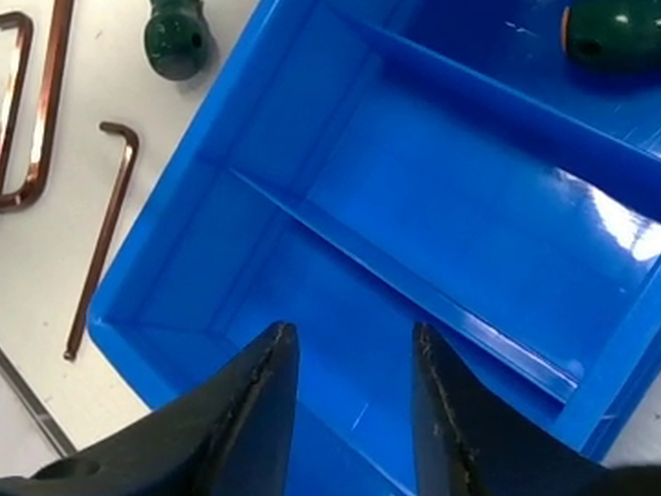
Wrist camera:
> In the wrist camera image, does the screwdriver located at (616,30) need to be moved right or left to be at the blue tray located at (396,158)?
left
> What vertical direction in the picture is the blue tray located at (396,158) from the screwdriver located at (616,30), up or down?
down
